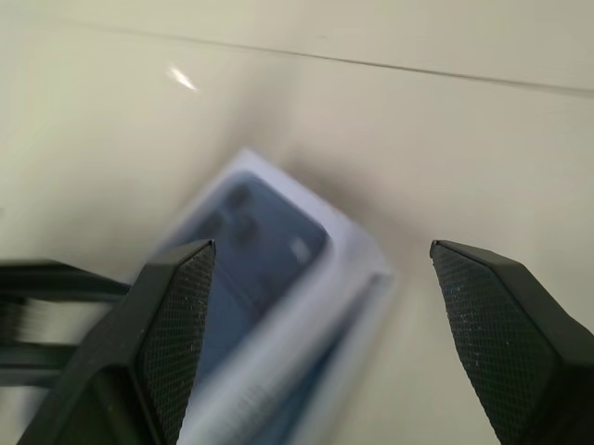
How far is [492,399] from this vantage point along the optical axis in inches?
2.87

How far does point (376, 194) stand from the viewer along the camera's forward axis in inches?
7.52

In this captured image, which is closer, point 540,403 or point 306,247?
point 540,403

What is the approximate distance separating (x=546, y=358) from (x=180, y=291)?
6.6cm

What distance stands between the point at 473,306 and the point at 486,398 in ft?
0.062

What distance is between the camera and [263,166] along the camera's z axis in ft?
0.610

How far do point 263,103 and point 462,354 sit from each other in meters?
0.206

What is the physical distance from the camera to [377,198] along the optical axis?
0.189 meters

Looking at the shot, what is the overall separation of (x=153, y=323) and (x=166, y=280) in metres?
0.011

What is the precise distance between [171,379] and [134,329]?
0.048 feet

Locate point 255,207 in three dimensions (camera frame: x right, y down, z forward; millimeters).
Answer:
(-17, -7, 175)

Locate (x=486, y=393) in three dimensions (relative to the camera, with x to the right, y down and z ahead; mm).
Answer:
(41, 36, 75)

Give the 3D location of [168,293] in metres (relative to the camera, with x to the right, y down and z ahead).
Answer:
(-0.023, 0.013, 0.068)

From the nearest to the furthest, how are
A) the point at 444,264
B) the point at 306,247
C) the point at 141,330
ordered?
1. the point at 141,330
2. the point at 444,264
3. the point at 306,247

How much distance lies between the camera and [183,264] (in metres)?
0.078

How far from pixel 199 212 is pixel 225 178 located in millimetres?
22

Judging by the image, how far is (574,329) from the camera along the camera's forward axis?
0.199 feet

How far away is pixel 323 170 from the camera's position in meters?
0.211

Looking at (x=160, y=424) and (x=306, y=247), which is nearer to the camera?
(x=160, y=424)

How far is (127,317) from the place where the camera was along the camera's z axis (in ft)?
0.205

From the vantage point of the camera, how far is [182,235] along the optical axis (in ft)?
0.608

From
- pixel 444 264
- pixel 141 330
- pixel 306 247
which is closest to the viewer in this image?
pixel 141 330

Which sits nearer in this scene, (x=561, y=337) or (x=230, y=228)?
(x=561, y=337)
